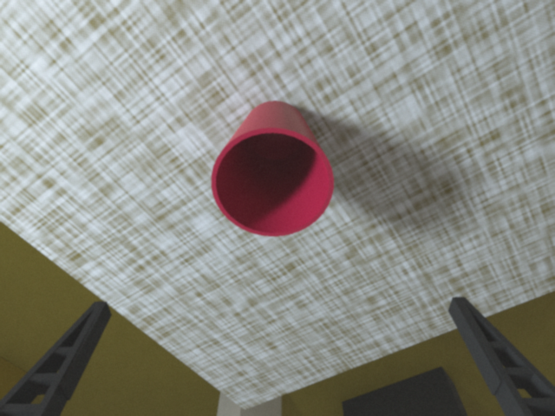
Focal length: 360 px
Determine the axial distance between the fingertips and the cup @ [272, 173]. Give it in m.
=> 0.193 meters
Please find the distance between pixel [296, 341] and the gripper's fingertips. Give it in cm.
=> 36.8 centimeters
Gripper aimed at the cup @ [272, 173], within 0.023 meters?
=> Nope
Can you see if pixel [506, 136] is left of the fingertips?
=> Nope
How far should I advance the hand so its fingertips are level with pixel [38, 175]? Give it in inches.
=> 8.8 inches
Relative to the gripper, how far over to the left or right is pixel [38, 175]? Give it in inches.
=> Left by 8.6 inches
